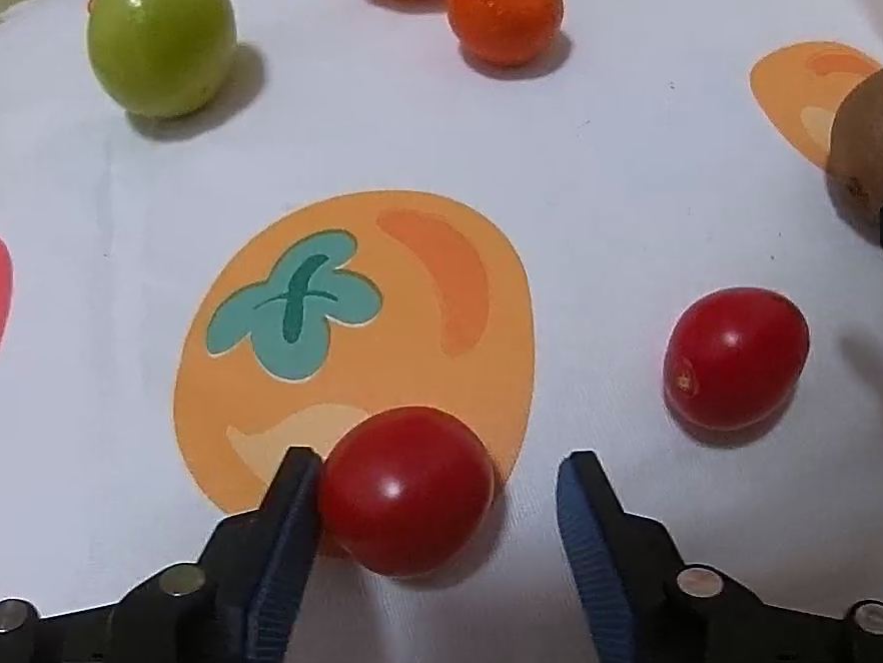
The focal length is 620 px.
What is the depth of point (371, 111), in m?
0.188
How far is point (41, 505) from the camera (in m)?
0.126
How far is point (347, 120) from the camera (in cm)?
18.7
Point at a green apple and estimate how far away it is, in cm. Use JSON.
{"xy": [160, 38], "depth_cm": 16.3}
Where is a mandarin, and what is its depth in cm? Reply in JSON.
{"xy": [506, 8], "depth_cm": 17.5}
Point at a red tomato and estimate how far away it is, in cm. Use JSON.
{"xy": [405, 492], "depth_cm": 10.3}
